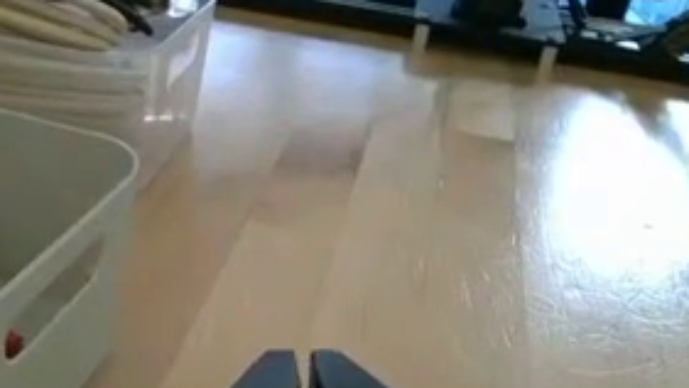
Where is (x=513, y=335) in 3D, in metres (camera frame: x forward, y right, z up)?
(0.366, 0.074, -0.063)

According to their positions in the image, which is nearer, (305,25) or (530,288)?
(530,288)

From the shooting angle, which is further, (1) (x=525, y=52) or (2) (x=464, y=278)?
(1) (x=525, y=52)

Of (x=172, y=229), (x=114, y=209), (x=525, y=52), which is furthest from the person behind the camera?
(x=525, y=52)

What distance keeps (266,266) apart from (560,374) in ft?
0.454

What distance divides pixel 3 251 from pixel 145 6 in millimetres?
198

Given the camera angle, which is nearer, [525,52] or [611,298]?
[611,298]

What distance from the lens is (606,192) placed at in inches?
20.10

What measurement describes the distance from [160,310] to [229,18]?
0.424m

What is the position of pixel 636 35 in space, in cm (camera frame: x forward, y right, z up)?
(73.3, 24.5, 13.4)

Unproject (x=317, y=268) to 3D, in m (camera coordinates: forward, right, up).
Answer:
(0.385, -0.014, -0.036)

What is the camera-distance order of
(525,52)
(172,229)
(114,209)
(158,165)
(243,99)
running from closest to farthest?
(114,209), (172,229), (158,165), (243,99), (525,52)

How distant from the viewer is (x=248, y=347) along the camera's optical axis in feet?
1.070

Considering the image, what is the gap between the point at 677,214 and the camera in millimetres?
498

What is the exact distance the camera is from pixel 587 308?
396 mm

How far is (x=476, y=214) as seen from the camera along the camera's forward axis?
459 mm

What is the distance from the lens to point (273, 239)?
40.3 centimetres

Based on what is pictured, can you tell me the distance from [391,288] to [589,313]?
9.4 centimetres

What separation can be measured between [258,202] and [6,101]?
14.3 centimetres

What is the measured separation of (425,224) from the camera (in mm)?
441

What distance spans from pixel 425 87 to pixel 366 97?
56mm

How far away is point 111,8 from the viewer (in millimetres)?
408

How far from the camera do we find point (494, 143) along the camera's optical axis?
55.0 centimetres
